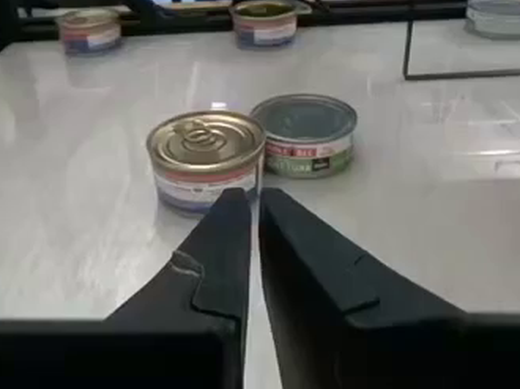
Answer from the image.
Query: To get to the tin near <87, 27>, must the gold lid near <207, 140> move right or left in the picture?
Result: left
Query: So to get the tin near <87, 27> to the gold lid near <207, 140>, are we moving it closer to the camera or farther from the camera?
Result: closer
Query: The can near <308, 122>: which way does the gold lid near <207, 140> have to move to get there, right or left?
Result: right
